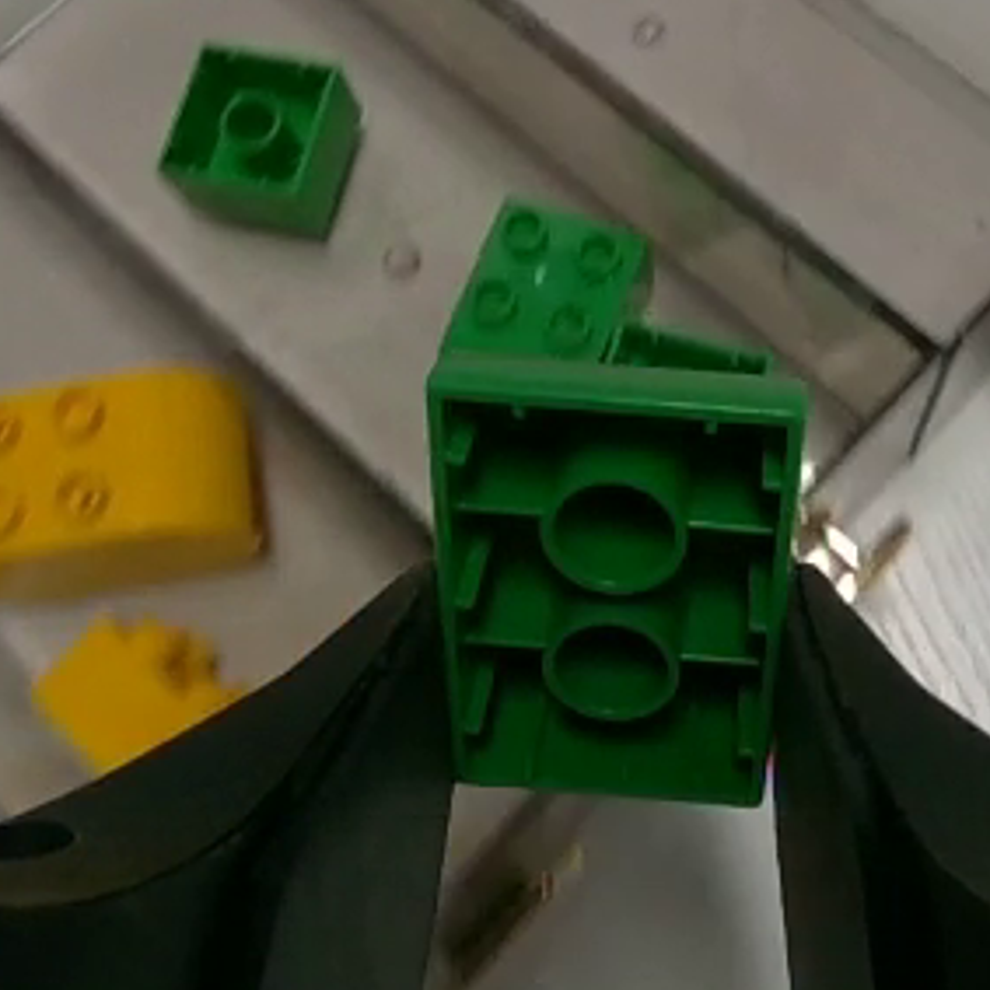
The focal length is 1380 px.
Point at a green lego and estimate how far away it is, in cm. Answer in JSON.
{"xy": [267, 127], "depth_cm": 29.4}
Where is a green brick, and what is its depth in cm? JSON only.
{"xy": [617, 501], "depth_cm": 13.3}
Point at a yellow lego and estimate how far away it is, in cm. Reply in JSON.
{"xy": [96, 484], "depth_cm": 24.5}
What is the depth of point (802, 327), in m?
0.28
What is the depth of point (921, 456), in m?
0.28
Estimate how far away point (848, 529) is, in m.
0.28
